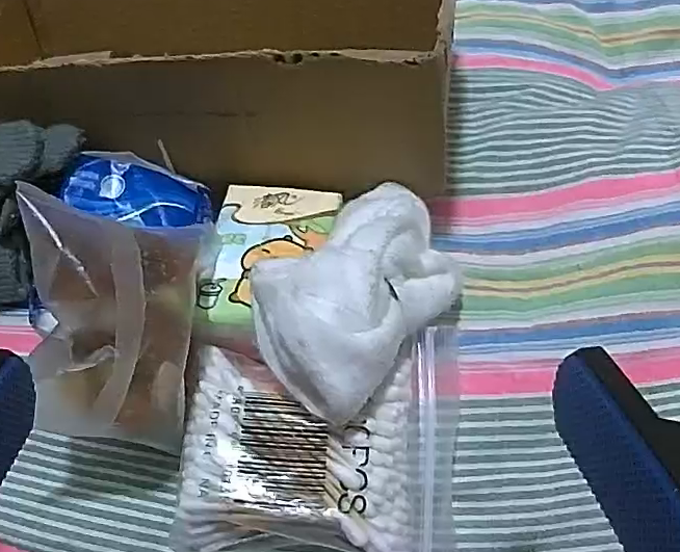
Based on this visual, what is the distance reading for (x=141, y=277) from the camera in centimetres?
18.6

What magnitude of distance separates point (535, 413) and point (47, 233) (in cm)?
17.1

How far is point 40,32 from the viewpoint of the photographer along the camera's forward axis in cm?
34.0

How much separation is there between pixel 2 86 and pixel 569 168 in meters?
0.247

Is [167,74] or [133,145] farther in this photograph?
[133,145]

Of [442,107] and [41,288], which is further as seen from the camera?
[442,107]

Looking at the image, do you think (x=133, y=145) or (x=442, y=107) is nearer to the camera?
(x=442, y=107)

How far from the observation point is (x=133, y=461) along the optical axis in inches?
8.57

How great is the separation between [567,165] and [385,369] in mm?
142

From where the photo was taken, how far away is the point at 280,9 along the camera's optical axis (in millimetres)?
312

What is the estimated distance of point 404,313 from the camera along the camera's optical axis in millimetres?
199

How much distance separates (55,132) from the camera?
23.3 centimetres

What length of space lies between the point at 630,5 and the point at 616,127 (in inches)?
4.84

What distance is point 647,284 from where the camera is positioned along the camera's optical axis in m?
0.233

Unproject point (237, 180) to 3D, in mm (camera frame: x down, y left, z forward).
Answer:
(-39, 42, 259)

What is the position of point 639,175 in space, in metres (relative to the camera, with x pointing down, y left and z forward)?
(-0.040, -0.133, 0.259)

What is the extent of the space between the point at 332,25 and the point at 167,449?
22.2 cm

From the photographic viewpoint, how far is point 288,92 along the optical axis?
0.706 feet

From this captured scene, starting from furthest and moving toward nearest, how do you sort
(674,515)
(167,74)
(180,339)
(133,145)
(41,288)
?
(133,145), (167,74), (180,339), (41,288), (674,515)

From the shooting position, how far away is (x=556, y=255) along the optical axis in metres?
0.249

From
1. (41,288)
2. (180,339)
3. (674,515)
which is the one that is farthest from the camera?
(180,339)

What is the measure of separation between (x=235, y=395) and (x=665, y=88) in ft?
0.882

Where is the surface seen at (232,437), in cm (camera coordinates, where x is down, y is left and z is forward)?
(5.0, 3.2, 19.2)
